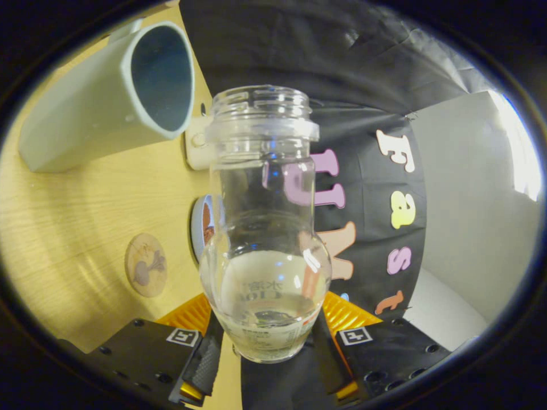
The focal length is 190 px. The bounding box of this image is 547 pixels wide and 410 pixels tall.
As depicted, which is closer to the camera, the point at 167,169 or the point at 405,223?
the point at 167,169

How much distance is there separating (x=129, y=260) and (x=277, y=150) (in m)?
0.22

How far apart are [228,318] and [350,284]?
105.0cm

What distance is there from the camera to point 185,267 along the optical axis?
31.1 centimetres

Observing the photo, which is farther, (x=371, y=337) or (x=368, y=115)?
(x=368, y=115)

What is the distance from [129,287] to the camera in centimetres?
14.8

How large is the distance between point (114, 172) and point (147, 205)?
8.6 centimetres

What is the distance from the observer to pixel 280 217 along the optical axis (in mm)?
72

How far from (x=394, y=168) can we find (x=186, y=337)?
4.558 feet

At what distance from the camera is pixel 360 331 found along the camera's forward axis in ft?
0.21

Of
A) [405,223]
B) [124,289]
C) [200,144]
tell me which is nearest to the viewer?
[124,289]

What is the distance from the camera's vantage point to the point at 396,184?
1.06m

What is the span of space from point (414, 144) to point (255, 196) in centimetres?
175.1

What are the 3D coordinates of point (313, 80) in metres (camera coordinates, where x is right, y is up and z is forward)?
(0.201, 0.723, 0.718)

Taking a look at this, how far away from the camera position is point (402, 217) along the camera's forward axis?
3.388ft

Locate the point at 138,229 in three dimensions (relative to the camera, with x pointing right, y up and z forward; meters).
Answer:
(-0.177, -0.034, 0.197)

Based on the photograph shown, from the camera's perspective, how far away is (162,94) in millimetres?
93

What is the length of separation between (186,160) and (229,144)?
369 millimetres

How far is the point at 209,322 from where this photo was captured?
0.271 ft

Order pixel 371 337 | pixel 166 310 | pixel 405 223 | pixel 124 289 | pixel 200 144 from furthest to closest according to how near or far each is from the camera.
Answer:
pixel 405 223 > pixel 200 144 > pixel 166 310 > pixel 124 289 > pixel 371 337

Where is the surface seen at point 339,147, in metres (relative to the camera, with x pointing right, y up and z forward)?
(0.380, 0.383, 0.992)

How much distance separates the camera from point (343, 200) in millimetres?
951

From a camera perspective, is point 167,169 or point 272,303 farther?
point 167,169
